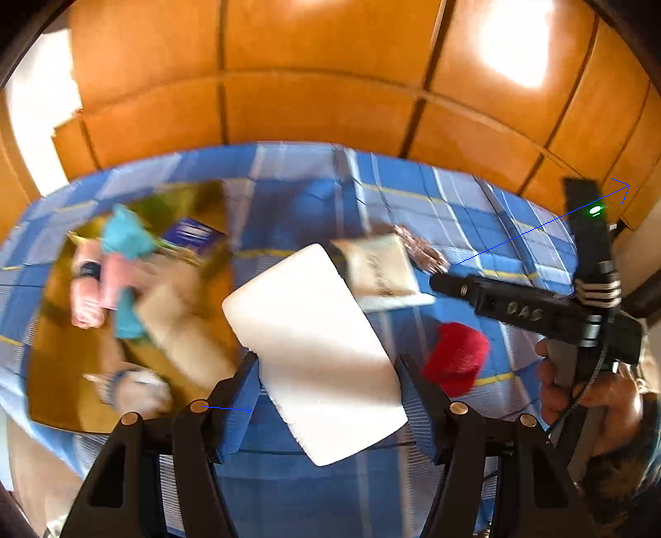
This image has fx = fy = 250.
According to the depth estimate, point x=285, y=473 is 17 centimetres from the camera.
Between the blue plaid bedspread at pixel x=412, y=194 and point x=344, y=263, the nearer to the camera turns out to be point x=344, y=263.
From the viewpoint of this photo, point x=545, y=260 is 39 centimetres away.
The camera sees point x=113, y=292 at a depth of 19 centimetres.
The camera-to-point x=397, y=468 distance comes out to 17 centimetres.
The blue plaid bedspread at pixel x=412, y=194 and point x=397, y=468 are 39 centimetres apart.
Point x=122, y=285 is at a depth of 19 centimetres.
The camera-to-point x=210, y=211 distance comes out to 30 centimetres.
